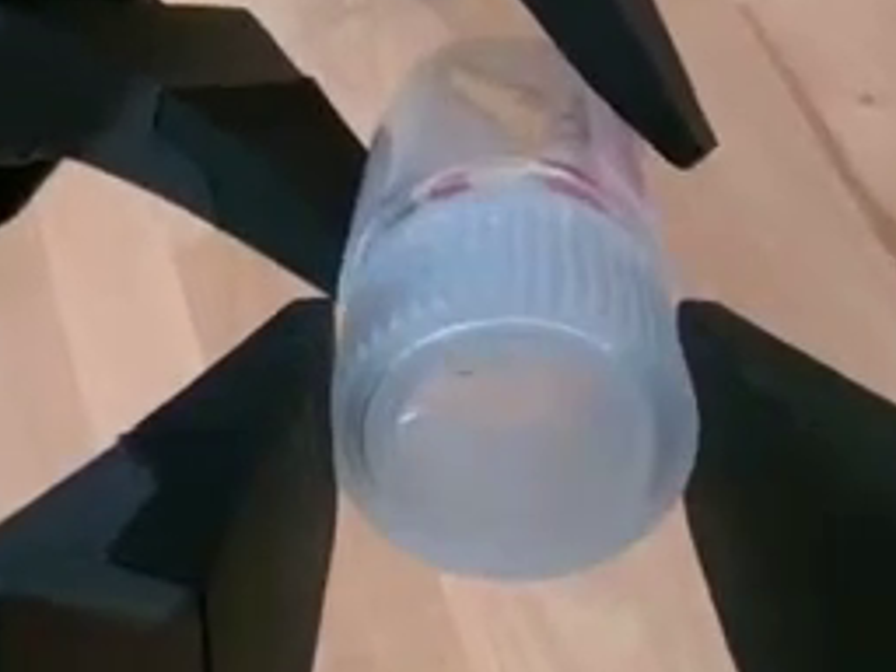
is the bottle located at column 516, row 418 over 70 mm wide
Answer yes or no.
No
